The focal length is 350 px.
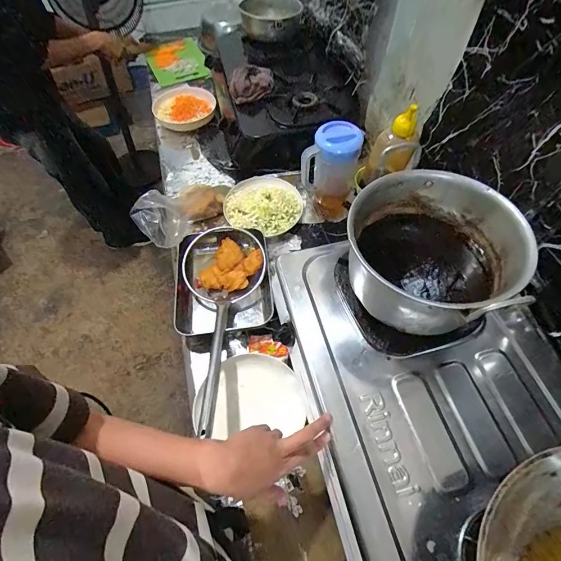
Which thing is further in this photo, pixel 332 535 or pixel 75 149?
pixel 75 149

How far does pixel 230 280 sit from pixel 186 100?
2.542ft

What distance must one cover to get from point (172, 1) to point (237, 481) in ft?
6.572

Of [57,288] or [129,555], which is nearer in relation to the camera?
[129,555]

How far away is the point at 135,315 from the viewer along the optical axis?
1.709 meters

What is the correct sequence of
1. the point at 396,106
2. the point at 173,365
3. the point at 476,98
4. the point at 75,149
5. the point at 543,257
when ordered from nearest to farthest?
the point at 543,257 → the point at 476,98 → the point at 396,106 → the point at 173,365 → the point at 75,149

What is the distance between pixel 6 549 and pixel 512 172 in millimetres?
756

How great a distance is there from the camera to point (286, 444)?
1.470ft

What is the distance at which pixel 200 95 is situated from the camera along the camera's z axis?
1171mm

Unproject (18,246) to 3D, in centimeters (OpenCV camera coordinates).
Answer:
(-145.7, -18.9, 193.1)

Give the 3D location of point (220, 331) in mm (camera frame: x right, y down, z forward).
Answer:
(-113, 96, 646)

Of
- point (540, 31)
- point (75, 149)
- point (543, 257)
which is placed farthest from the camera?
point (75, 149)

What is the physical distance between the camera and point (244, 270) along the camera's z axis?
75.1 centimetres

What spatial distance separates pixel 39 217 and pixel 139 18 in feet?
4.175

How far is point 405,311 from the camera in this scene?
1.505 feet

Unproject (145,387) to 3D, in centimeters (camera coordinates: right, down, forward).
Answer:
(-59.8, 47.2, 153.5)

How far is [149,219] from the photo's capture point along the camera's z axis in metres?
0.755

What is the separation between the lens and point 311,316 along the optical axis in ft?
2.015

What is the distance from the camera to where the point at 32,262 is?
188.0 centimetres

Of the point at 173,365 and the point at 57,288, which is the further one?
the point at 57,288

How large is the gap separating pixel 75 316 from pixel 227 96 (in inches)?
50.94

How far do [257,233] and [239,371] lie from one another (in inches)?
12.31

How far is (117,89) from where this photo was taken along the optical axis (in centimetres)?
192.2
